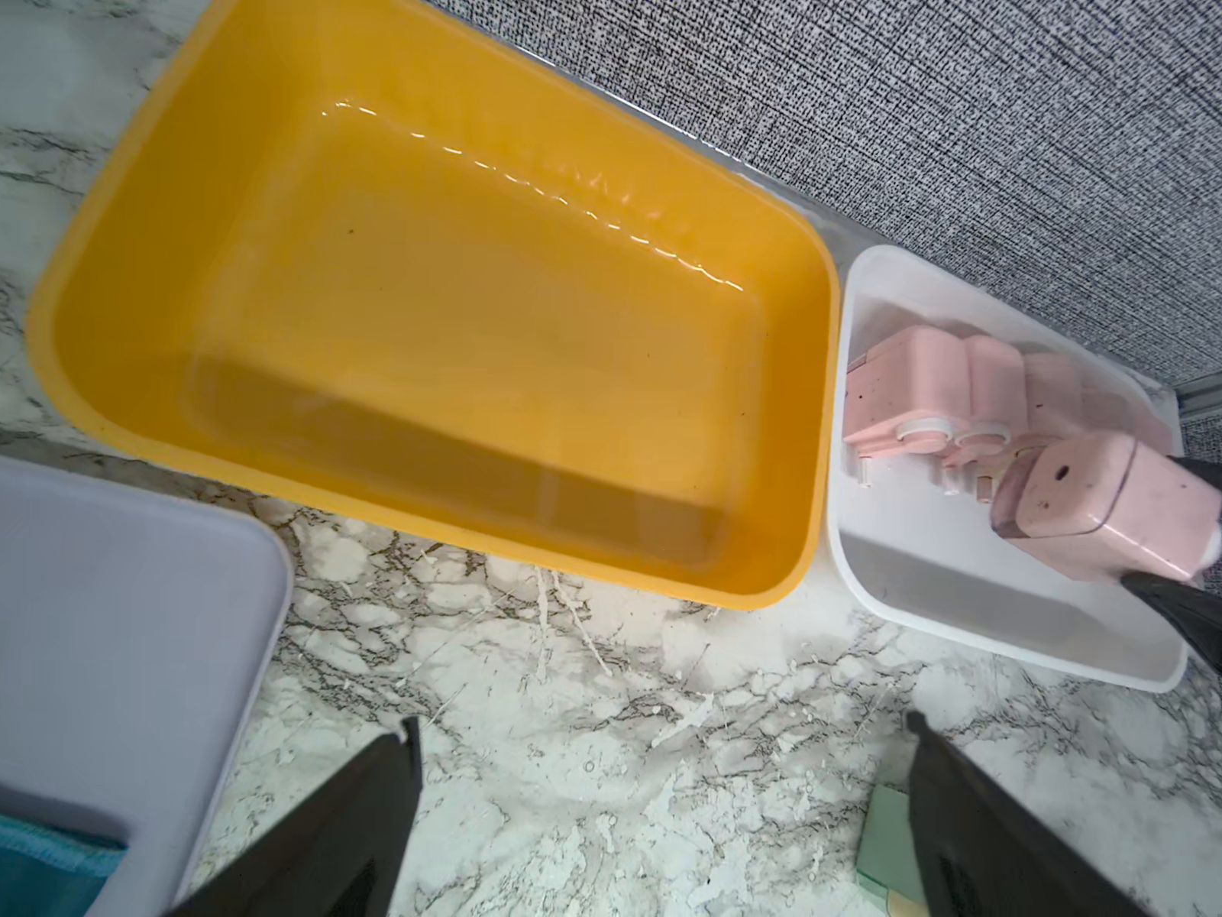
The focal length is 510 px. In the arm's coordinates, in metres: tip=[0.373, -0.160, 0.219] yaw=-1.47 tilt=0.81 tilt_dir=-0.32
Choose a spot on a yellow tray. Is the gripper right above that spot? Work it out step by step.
Yellow tray: at (407, 297)
Where the gripper would land: (503, 659)
Error right in the image ≈ -0.067 m
Error up in the image ≈ 0.190 m
Image right, in the arm's axes = (cos(yaw), sin(yaw)) = (cos(-1.47), sin(-1.47)) = (0.101, -0.995)
Image up, in the arm's axes = (-sin(yaw), cos(yaw)) = (0.995, 0.101)
Move = error right * image right + error up * image up = -0.067 * (0.101, -0.995) + 0.190 * (0.995, 0.101) = (0.182, 0.086) m
Goal = tip + move = (0.373, -0.160) + (0.182, 0.086) = (0.555, -0.074) m
Distance to move = sqrt(0.182^2 + 0.086^2) = 0.201 m
Lined up (within 0.02 m)? 0.201 >= 0.02, so no
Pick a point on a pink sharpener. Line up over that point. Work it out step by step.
Pink sharpener: at (1100, 507)
Where the gripper would land: (503, 659)
Error right in the image ≈ 0.250 m
Error up in the image ≈ 0.068 m
Image right, in the arm's axes = (cos(yaw), sin(yaw)) = (cos(-1.47), sin(-1.47)) = (0.101, -0.995)
Image up, in the arm's axes = (-sin(yaw), cos(yaw)) = (0.995, 0.101)
Move = error right * image right + error up * image up = 0.250 * (0.101, -0.995) + 0.068 * (0.995, 0.101) = (0.093, -0.242) m
Goal = tip + move = (0.373, -0.160) + (0.093, -0.242) = (0.466, -0.402) m
Distance to move = sqrt(0.093^2 + (-0.242)^2) = 0.259 m
Already lined up (within 0.02 m)? 0.259 >= 0.02, so no
